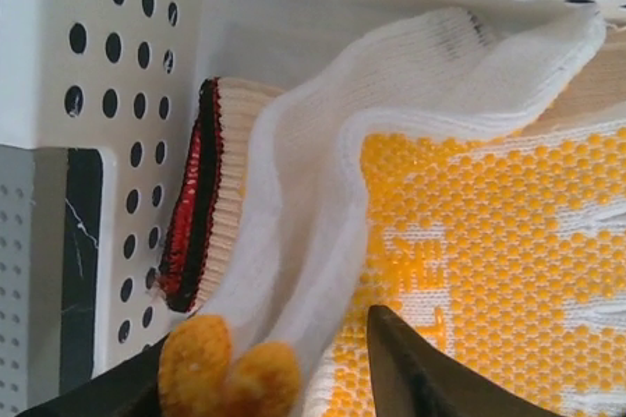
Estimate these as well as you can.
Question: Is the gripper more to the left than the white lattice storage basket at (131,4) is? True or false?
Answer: false

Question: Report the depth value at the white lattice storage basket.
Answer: 0.150 m

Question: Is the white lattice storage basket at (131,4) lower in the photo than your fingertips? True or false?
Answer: false

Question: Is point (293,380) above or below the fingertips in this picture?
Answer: below

